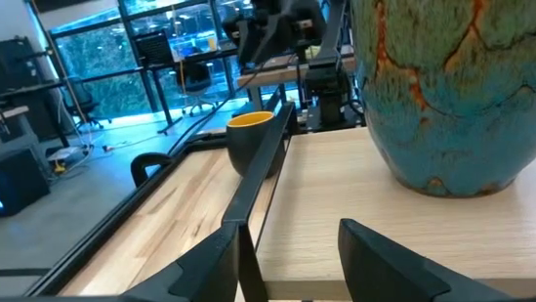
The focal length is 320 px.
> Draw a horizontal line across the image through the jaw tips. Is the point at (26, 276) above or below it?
below
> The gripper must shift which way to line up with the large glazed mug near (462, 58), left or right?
right
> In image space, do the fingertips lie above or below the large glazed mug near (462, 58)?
below
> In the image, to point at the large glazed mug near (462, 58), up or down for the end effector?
up
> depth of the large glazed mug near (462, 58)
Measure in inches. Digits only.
4.6
